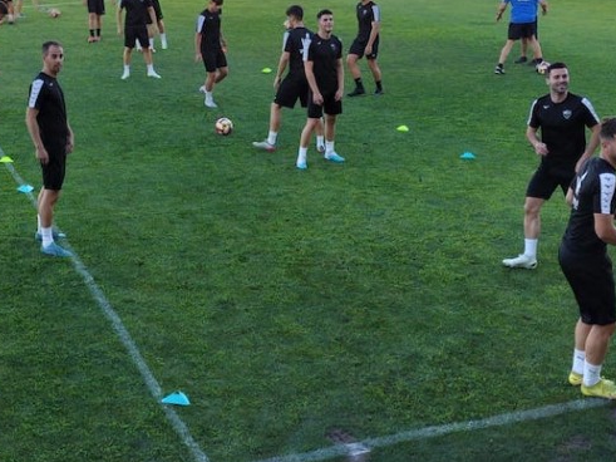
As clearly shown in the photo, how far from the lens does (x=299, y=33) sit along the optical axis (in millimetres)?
12779

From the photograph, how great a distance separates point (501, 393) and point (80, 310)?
11.9ft

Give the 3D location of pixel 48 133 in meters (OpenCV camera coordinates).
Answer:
(-2.55, -0.95, 9.41)

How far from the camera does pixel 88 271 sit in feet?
30.4

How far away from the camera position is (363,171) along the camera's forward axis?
12.8 m

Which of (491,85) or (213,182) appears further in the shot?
(491,85)

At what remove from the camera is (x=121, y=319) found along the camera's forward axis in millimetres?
8255

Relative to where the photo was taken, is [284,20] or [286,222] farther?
[284,20]

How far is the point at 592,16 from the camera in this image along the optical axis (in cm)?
2823

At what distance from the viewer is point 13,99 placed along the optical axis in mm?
16738

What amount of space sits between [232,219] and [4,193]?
9.61 feet

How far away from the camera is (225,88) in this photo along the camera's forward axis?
1813 centimetres

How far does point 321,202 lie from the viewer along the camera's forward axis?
11.5m

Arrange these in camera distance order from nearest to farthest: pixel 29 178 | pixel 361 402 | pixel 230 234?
pixel 361 402 < pixel 230 234 < pixel 29 178

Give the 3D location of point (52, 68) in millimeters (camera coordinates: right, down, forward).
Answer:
(-2508, -1591, 9395)

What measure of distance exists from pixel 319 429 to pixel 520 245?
436 centimetres

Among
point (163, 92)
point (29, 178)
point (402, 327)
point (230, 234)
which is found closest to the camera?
point (402, 327)

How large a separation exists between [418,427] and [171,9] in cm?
2439

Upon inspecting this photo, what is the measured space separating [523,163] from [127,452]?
28.1ft

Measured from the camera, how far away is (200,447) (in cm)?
636

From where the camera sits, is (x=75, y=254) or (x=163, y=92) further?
(x=163, y=92)

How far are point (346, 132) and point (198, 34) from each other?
3231 millimetres

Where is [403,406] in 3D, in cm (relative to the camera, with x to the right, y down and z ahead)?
(68, 125, 698)
